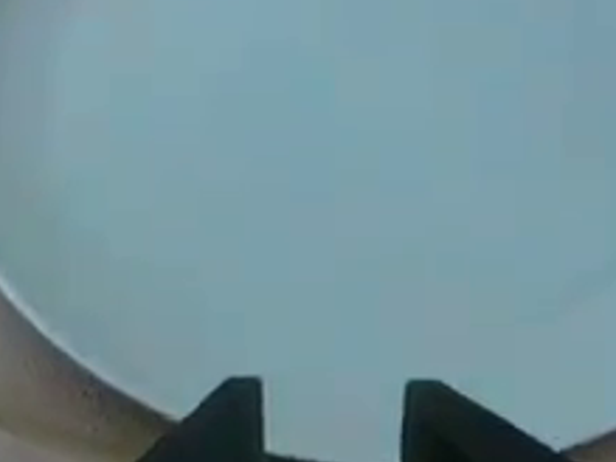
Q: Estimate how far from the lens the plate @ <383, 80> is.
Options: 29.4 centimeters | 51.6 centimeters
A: 29.4 centimeters
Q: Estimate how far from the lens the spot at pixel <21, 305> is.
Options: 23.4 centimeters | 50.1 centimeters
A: 23.4 centimeters
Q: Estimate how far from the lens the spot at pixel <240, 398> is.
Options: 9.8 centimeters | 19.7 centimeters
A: 9.8 centimeters
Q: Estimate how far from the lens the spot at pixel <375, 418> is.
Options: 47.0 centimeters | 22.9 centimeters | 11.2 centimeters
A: 22.9 centimeters
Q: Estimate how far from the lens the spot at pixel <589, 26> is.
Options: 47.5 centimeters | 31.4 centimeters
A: 31.4 centimeters
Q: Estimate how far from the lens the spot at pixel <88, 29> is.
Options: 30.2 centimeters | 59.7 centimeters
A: 30.2 centimeters
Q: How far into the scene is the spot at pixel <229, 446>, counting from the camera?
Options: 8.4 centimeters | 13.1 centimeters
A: 8.4 centimeters
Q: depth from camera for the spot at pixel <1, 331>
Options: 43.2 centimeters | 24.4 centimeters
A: 24.4 centimeters
